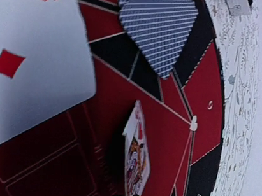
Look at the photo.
What's the camera depth reading for the red face card @ (134, 154)? Close to 5.2 inches.
Between pixel (3, 70) and pixel (253, 74), which is further from where the shot was taken? It would be pixel (253, 74).
Let me know the depth of pixel (195, 86). Close to 8.1 inches.
Is pixel (84, 19) further back in the scene than pixel (144, 56)? No.
Out of pixel (58, 106) and pixel (94, 155), which one is the farther away? My answer is pixel (94, 155).
Measure pixel (94, 155) to pixel (253, 74), straight line. Just about 17.9 inches.
